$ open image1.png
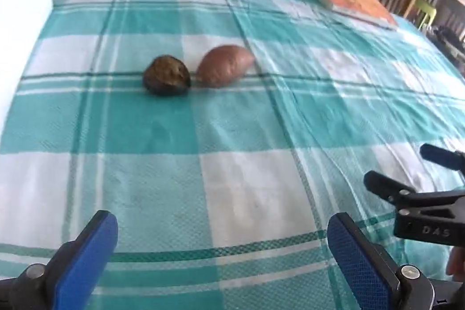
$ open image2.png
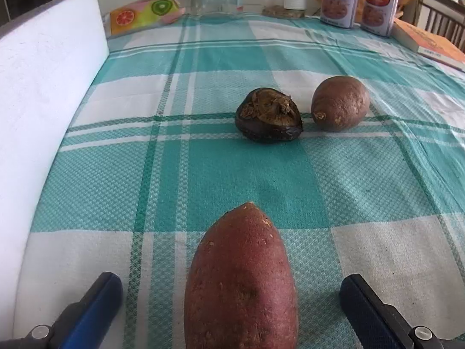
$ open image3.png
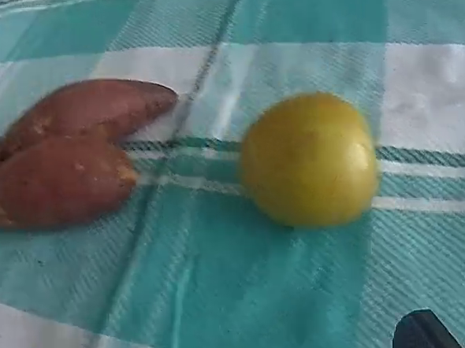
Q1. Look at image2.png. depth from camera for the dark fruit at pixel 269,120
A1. The camera is 15.2 cm from the dark fruit at pixel 269,120.

